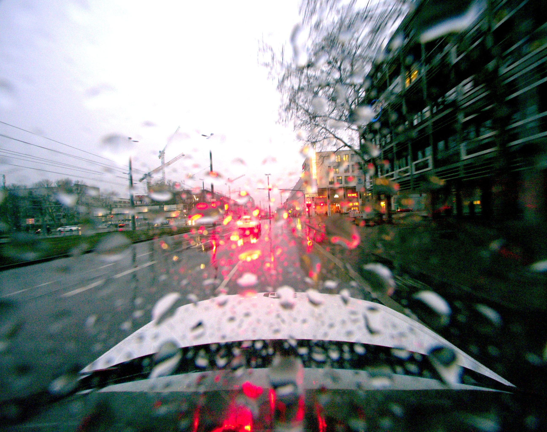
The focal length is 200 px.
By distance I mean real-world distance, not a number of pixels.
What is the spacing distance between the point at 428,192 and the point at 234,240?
18567 mm

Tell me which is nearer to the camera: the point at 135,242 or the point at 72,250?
the point at 72,250

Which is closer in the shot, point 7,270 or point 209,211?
point 7,270

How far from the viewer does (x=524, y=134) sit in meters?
3.96

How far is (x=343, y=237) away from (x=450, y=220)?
10508 millimetres

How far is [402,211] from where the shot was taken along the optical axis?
5463 cm

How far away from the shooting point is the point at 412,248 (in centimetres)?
772

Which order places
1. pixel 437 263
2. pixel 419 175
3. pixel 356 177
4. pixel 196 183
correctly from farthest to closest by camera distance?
1. pixel 196 183
2. pixel 356 177
3. pixel 419 175
4. pixel 437 263

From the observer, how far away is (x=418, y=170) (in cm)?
1836

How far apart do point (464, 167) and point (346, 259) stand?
13.4 metres

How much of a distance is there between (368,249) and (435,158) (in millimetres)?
13585

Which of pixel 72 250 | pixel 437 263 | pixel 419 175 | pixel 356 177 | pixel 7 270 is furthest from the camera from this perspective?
pixel 356 177

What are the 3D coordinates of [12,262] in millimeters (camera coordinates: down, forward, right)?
(1798, 7837, -10138)

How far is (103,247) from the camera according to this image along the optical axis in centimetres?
1102

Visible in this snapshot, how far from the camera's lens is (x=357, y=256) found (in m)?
7.35

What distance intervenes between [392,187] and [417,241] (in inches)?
622

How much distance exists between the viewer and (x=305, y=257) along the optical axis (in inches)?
1300

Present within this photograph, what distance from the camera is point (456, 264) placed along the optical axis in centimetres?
534

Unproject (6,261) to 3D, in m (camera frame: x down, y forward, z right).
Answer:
(1.78, 7.82, -10.37)

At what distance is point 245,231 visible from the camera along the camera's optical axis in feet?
60.4

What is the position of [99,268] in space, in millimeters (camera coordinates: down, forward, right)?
(1715, 6594, -5733)

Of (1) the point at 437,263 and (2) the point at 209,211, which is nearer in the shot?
(1) the point at 437,263

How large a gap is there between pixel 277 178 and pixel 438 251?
27562 mm
